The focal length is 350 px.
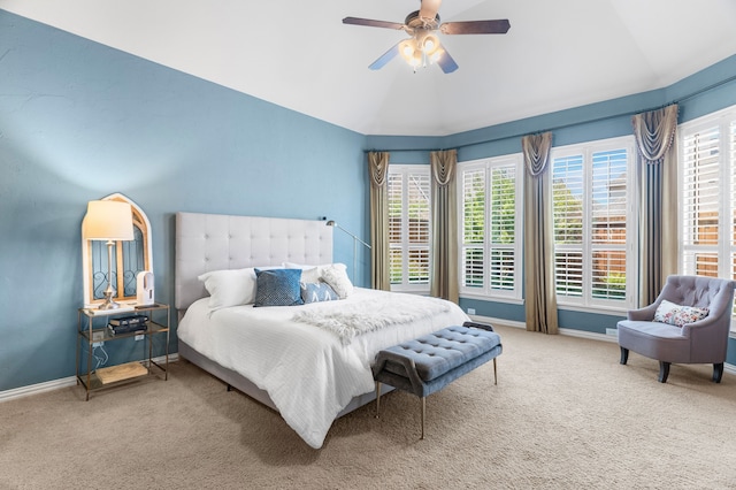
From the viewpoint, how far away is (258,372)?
253cm

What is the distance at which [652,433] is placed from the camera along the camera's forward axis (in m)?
2.40

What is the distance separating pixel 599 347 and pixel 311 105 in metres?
4.86

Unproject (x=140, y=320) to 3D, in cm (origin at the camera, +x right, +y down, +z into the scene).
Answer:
(-201, 67, 313)

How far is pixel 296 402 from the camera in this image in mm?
2186

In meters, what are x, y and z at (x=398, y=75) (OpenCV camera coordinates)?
(0.46, -2.53, 5.29)

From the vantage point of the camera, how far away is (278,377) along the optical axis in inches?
92.0

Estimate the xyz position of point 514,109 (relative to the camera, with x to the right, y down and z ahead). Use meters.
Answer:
(2.16, -1.99, 5.21)

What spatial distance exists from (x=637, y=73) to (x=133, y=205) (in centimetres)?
576

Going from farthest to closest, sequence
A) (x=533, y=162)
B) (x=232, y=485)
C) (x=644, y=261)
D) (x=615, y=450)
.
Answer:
(x=533, y=162), (x=644, y=261), (x=615, y=450), (x=232, y=485)

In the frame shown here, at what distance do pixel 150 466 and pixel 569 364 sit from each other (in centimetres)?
379

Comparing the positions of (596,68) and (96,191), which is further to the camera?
(596,68)

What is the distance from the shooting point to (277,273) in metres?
3.55

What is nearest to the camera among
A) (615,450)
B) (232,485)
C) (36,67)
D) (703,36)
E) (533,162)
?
(232,485)

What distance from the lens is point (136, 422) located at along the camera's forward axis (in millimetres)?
2516

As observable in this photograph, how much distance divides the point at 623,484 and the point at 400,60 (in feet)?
16.7

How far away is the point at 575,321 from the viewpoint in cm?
485

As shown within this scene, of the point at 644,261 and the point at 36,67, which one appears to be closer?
the point at 36,67

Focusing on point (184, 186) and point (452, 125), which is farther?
point (452, 125)

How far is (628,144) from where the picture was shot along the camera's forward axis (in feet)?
14.7

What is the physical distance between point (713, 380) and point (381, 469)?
3.33 meters

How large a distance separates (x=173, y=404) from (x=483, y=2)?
5236mm

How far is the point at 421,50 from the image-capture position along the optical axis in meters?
2.83
